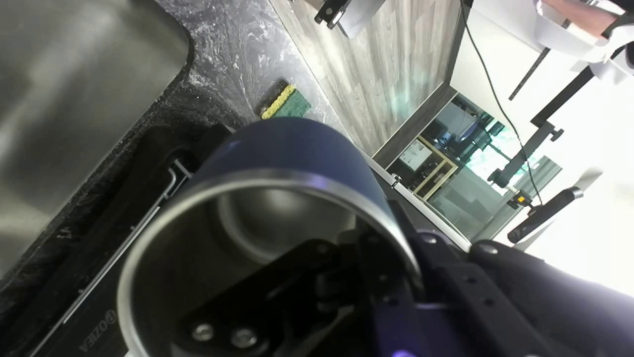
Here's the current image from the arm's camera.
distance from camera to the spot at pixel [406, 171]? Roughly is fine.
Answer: 611 centimetres
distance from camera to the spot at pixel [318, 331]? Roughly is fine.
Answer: 11 centimetres
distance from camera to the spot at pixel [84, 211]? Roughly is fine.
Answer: 42 centimetres
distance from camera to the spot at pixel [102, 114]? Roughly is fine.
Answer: 41 centimetres
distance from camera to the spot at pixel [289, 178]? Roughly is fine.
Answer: 11 centimetres
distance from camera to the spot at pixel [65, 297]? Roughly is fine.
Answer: 42 centimetres
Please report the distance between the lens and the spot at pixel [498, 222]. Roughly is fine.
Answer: 559 centimetres
